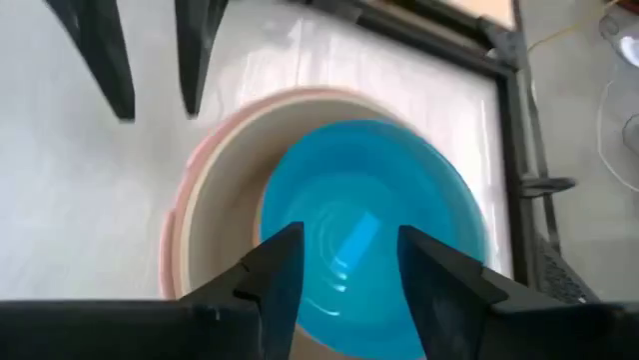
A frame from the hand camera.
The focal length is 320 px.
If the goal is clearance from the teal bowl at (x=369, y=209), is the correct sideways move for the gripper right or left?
Left
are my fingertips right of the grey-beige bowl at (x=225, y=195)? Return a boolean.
True
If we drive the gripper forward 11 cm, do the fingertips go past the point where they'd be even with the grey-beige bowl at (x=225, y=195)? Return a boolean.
True
